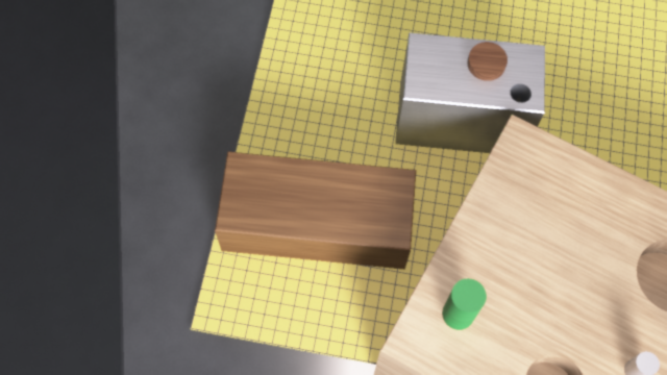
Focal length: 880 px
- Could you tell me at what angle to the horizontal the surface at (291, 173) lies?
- 0 degrees
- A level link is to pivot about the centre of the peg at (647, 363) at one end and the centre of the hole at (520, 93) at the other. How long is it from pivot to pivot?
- 18 cm
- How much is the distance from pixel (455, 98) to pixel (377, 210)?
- 8 cm
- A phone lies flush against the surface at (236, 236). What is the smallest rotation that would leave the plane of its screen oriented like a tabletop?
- 88 degrees
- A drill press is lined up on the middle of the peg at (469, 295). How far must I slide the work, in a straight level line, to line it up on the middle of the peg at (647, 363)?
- 10 cm
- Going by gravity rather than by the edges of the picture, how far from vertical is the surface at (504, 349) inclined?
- 90 degrees
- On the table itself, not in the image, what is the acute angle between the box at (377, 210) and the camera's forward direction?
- 86 degrees
